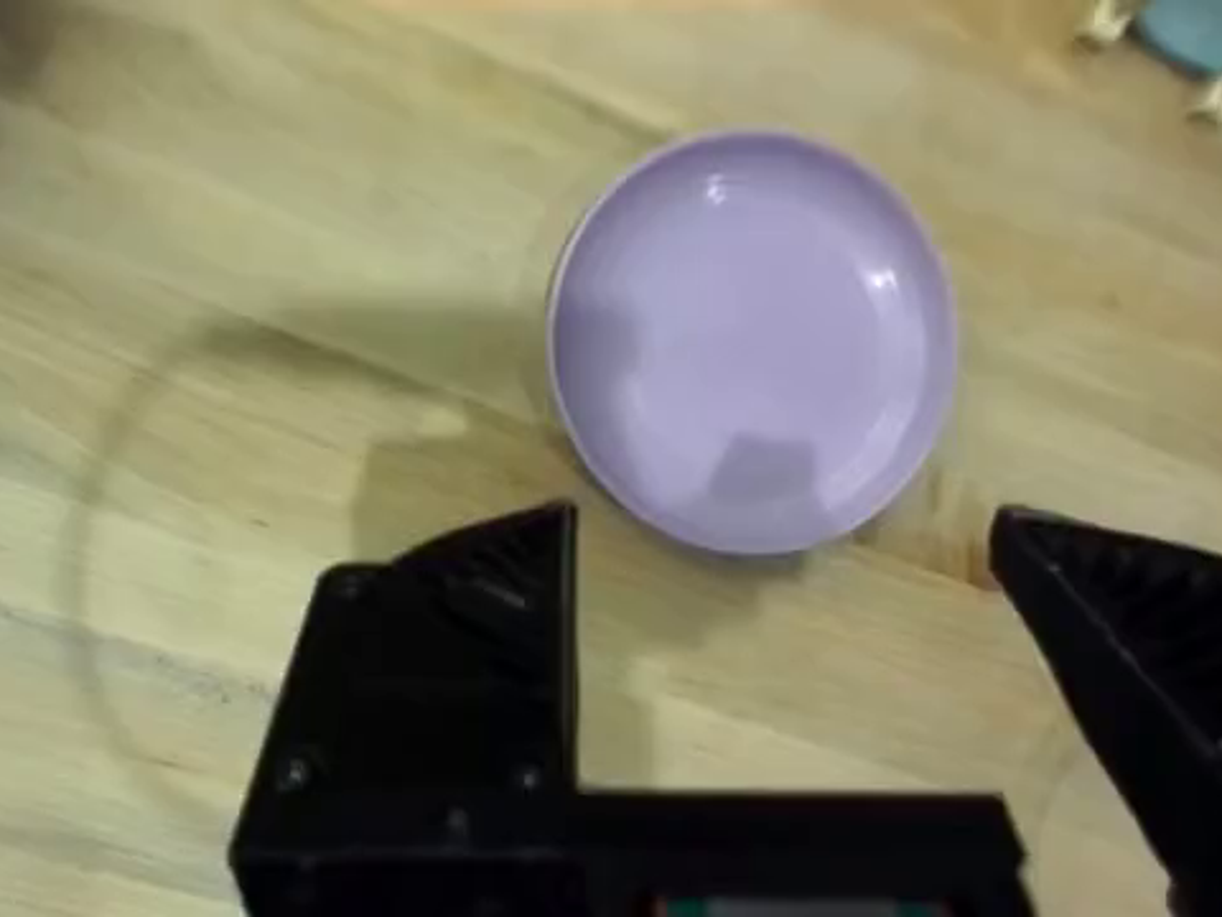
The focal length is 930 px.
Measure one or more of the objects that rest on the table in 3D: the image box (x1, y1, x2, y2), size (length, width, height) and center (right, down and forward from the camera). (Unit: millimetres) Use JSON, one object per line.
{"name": "purple plate", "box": [547, 132, 957, 555], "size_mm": [173, 168, 21], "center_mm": [60, -48, 402]}

